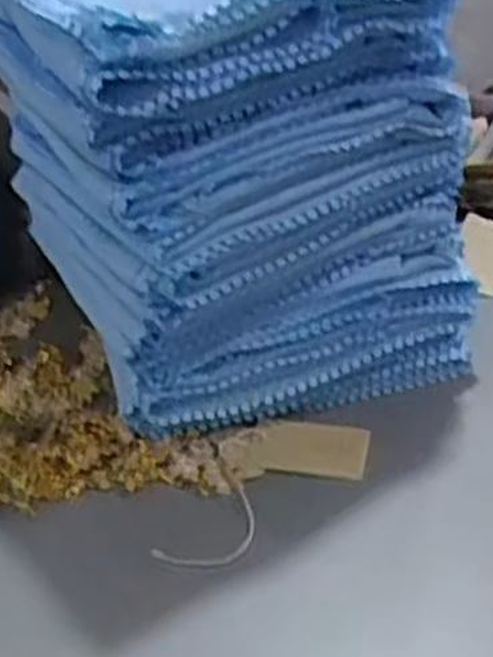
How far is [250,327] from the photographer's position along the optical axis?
55.8 centimetres

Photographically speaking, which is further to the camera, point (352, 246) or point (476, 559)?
point (352, 246)

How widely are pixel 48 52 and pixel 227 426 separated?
21.5 centimetres

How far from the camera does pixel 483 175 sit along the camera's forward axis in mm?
731

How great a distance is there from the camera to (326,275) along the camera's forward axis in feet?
1.85

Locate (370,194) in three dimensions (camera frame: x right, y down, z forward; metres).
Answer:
(0.064, -0.068, 0.552)

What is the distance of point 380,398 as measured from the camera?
1.992ft

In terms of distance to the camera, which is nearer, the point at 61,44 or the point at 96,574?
the point at 61,44

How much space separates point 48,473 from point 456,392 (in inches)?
9.35

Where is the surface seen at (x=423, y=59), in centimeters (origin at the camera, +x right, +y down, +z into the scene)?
(9.0, -13.5, 54.9)

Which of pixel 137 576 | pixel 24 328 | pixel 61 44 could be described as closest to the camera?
pixel 61 44

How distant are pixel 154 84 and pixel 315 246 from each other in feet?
0.41

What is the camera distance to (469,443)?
0.56 m

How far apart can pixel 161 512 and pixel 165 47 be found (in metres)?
0.23

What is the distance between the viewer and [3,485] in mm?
573

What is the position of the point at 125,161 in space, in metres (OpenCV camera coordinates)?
(-0.054, -0.073, 0.486)

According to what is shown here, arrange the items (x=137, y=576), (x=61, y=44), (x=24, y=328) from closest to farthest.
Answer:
(x=61, y=44) < (x=137, y=576) < (x=24, y=328)

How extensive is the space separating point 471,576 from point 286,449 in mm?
129

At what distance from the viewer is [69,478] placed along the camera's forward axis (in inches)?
22.57

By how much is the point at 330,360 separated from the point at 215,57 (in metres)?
0.18

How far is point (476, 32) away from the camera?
0.87 metres

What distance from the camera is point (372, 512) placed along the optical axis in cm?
51.7

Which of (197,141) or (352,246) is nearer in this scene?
(197,141)
